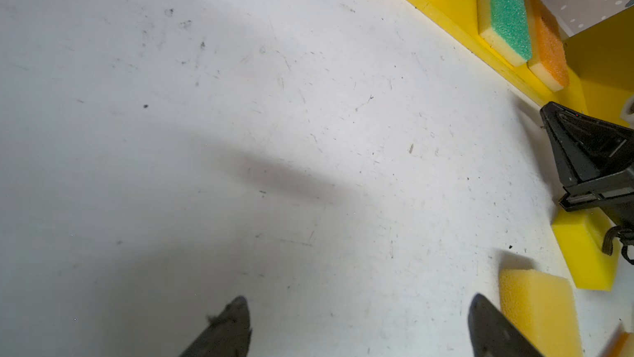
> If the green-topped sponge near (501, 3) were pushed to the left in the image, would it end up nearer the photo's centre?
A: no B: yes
B
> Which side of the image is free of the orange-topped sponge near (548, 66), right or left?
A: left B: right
A
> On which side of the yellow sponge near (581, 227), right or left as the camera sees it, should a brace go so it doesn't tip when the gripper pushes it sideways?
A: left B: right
B
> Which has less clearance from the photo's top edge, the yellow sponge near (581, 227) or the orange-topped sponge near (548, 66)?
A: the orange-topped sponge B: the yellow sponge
A
